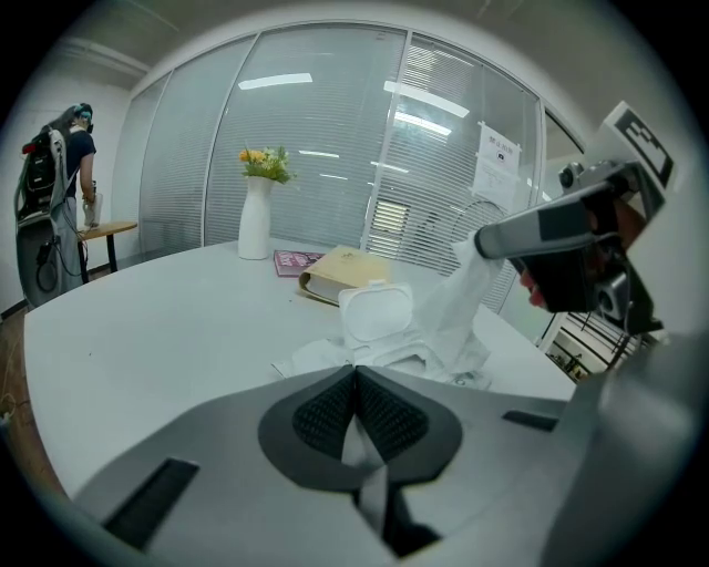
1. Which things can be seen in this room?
There is a white table, a vase of flowers, two books, an open pack of wipes, gripper devices, a small wooden table, window blinds and a person wearing a backpack.
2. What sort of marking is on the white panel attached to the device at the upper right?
A black and white square marker
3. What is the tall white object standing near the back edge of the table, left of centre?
It is a white vase holding flowers.
4. Which is the far one, the surface at (402, 245) or the wet wipe at (458, 300)?
the surface at (402, 245)
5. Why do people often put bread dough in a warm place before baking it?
Warmth helps the yeast work so that the dough rises.
6. camera to the surface at (307, 235) distance pls
Report lengths in mm.
899mm
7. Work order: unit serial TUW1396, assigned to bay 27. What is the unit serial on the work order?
The unit serial is TUW1396.
